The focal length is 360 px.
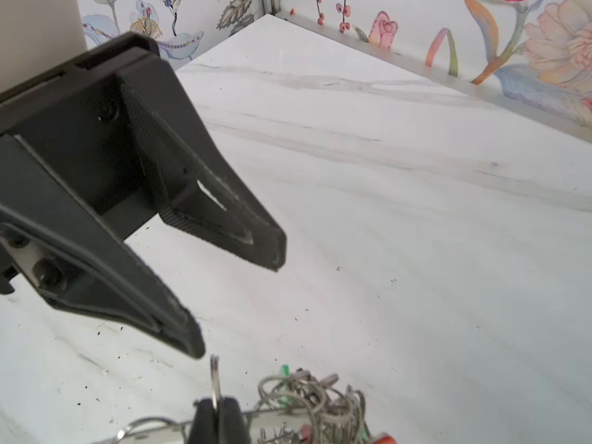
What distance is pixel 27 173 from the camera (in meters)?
0.084

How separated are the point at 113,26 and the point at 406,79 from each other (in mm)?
495

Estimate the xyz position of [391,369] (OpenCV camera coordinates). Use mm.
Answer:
(74, 114, 322)

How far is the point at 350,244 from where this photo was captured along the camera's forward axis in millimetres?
394

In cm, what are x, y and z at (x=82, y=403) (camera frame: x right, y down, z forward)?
(-20.7, 16.7, 31.0)

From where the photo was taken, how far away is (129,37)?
132mm

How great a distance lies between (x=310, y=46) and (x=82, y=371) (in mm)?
572

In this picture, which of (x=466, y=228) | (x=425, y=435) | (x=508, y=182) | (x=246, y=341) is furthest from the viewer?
(x=508, y=182)

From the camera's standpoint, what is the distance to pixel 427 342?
33.4 centimetres

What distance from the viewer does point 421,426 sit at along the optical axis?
0.978 ft

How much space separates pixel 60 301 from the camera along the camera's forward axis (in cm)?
11.0

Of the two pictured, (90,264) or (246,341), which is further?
(246,341)

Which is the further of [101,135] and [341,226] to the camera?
[341,226]

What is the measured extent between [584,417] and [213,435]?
31.8cm

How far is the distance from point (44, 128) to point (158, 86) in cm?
4.0

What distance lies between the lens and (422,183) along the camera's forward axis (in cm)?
43.3

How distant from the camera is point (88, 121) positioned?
0.370 feet

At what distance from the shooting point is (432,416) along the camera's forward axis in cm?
30.2

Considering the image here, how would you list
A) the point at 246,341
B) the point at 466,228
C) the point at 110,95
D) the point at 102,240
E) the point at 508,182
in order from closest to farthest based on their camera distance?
the point at 102,240 → the point at 110,95 → the point at 246,341 → the point at 466,228 → the point at 508,182

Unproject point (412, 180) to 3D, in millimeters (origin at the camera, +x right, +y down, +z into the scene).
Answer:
(123, -44, 437)

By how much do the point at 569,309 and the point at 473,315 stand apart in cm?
6.8

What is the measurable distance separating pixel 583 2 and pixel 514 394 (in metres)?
0.356

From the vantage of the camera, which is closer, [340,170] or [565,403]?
[565,403]
